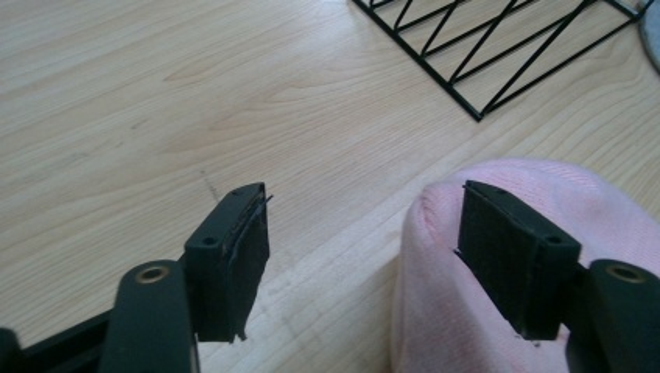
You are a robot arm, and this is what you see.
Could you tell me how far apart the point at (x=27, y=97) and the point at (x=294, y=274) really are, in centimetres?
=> roughly 21.8 cm
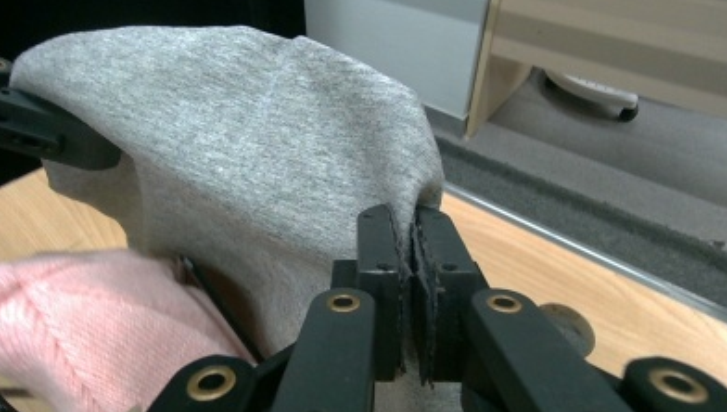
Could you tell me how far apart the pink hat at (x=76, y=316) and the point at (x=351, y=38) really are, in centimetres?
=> roughly 159.4 cm
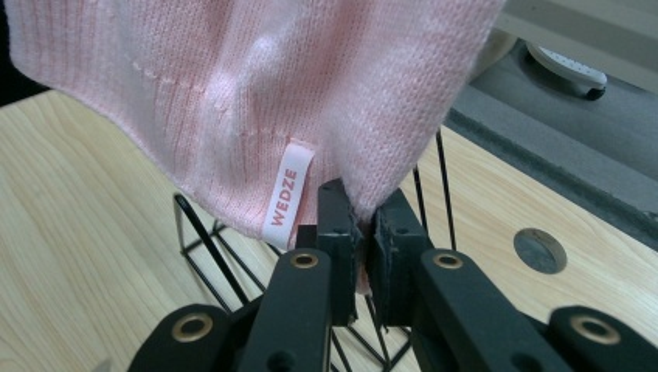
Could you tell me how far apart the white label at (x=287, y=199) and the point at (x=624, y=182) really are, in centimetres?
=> roughly 150.2 cm
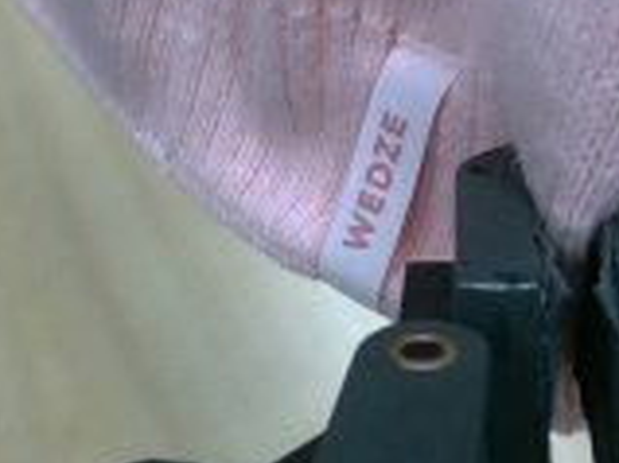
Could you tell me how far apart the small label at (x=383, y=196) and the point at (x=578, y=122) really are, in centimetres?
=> roughly 5.7 cm
